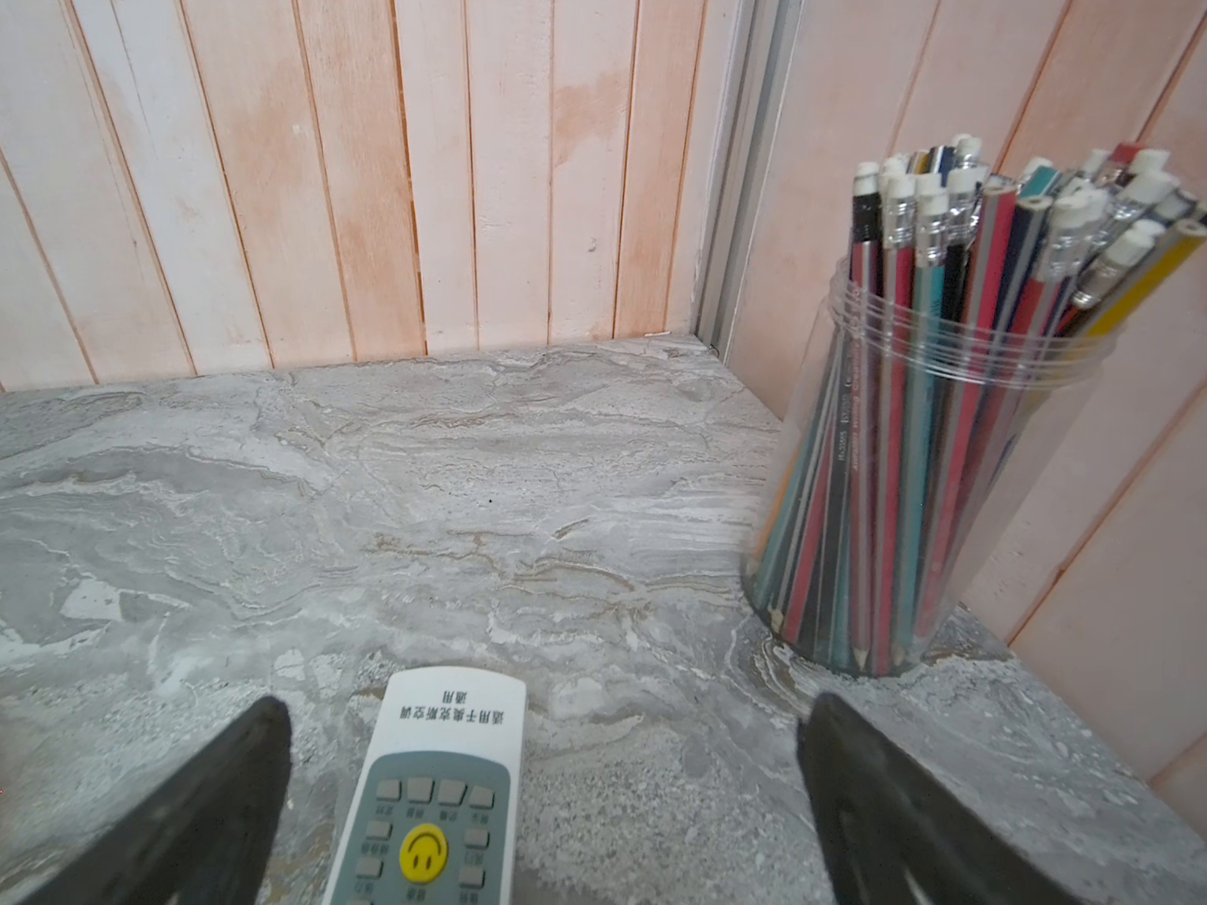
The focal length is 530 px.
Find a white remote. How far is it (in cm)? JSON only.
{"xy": [431, 828], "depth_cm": 16.7}
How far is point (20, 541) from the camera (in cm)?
28.5
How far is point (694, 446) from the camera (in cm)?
36.3
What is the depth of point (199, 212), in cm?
41.6
